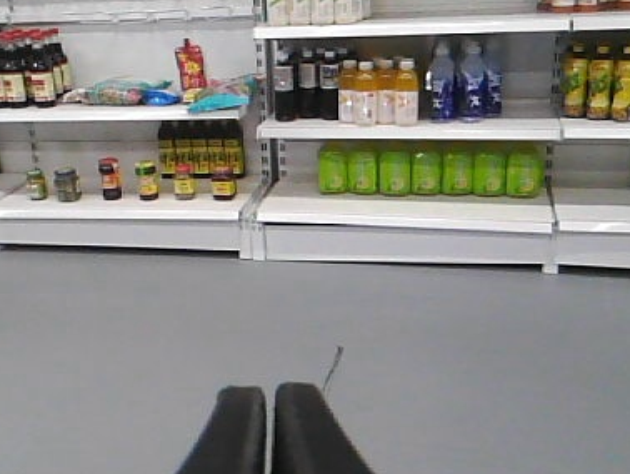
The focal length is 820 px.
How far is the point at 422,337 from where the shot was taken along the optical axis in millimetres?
2086

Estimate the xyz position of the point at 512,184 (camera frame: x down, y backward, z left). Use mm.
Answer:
(-159, -2563, -597)

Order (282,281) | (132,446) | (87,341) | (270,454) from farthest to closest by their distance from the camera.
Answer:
(282,281)
(87,341)
(132,446)
(270,454)

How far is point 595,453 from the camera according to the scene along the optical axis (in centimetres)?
164.1

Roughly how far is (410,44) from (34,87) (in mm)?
1210

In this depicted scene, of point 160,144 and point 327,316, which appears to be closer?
point 327,316

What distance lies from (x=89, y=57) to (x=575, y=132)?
163.3 centimetres

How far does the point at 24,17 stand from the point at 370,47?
122.3cm

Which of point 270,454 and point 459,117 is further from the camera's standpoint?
point 459,117

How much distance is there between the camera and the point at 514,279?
2392mm

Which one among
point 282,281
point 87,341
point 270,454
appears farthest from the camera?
point 282,281

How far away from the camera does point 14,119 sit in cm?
260.6

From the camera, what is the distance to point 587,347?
2021 millimetres

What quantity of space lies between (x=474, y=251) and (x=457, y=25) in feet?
2.114

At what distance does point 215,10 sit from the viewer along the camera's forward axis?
2.716 metres

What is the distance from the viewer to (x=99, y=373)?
196.4 centimetres

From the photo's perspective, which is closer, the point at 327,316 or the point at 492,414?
the point at 492,414

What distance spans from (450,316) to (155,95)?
45.07 inches

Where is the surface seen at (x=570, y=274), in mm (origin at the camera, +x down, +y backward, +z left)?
(108, -2413, -725)

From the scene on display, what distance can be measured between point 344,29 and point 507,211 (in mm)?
720

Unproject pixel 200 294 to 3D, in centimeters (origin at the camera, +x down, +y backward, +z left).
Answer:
(16.7, -236.0, 33.1)

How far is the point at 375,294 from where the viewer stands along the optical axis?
7.639 ft

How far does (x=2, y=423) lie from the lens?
5.819ft
